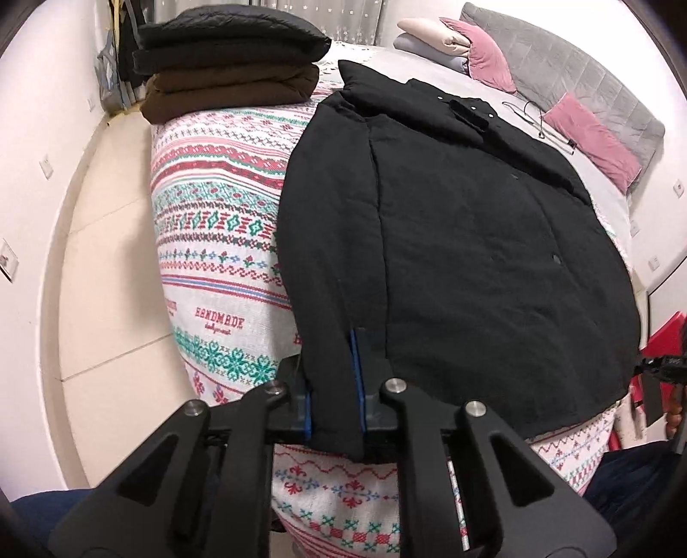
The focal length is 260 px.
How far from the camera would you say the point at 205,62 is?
24.3 cm

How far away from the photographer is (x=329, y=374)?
9.4 cm

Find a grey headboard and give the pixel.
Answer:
[571,72]

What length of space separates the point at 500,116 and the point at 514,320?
3.228 feet

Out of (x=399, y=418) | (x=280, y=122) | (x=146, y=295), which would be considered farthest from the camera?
(x=146, y=295)

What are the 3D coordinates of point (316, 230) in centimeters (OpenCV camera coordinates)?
(-1.0, -2.7, 16.7)

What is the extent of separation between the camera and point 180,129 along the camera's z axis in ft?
0.885

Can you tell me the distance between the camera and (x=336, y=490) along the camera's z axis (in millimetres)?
105

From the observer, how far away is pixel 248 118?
0.303 m

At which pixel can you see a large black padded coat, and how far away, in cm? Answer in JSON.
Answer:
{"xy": [464, 240], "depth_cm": 20.8}

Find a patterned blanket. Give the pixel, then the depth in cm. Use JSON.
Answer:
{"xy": [214, 206], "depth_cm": 20.1}

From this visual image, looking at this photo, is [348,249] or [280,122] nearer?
[348,249]

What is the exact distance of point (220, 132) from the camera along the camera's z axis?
10.50 inches

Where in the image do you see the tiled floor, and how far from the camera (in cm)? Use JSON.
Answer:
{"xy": [107, 257], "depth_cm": 62.5}

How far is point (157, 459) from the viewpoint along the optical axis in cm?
4.6

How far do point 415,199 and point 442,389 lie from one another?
0.537ft

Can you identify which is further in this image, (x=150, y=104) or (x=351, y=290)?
(x=150, y=104)

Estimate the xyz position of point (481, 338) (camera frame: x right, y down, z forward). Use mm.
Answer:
(96, 43, 148)

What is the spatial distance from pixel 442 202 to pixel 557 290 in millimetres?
150

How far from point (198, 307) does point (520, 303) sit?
0.813ft

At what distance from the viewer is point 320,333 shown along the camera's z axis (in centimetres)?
11.0
